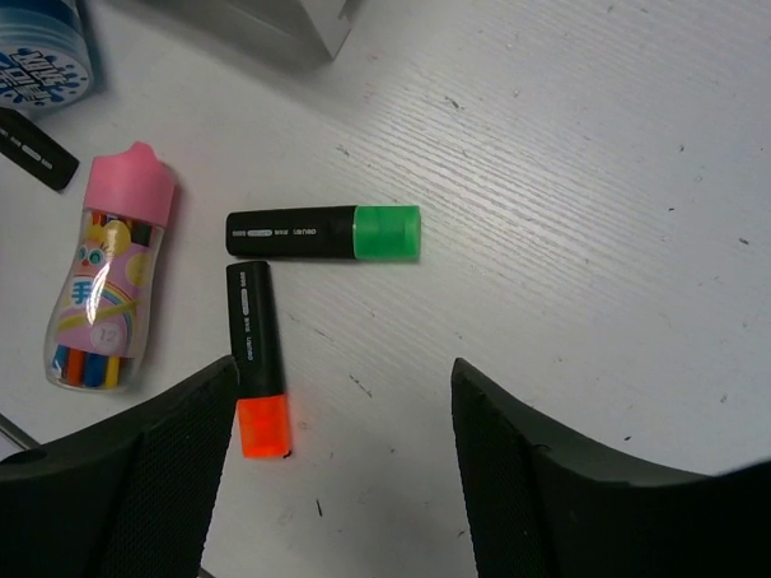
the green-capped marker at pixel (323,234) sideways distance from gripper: 1.5 centimeters to the left
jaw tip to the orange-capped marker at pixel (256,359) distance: 12.5 centimeters
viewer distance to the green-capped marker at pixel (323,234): 25.4 centimeters
